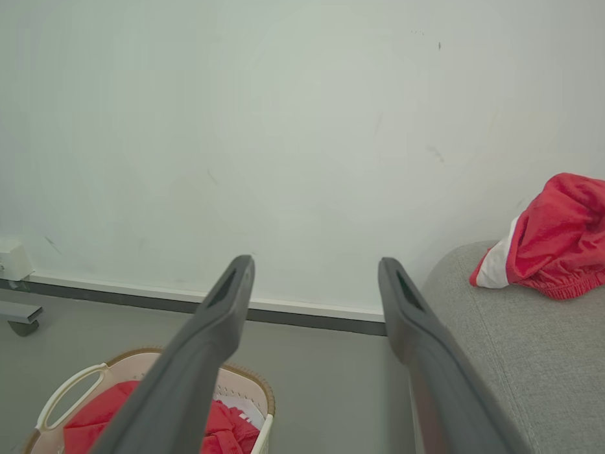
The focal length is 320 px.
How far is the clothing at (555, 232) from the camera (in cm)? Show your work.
Physical size: about 12.4 cm
Edges: (546, 184), (569, 298)
Apparent size = sqrt((569 - 546)^2 + (298 - 184)^2) = 116 px
Distance from the camera = focal length * physical size / apparent size = 320 * 12.4 / 116 = 34.2 cm
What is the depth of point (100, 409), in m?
0.442
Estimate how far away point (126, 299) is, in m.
0.832
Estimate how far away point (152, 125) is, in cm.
60.2
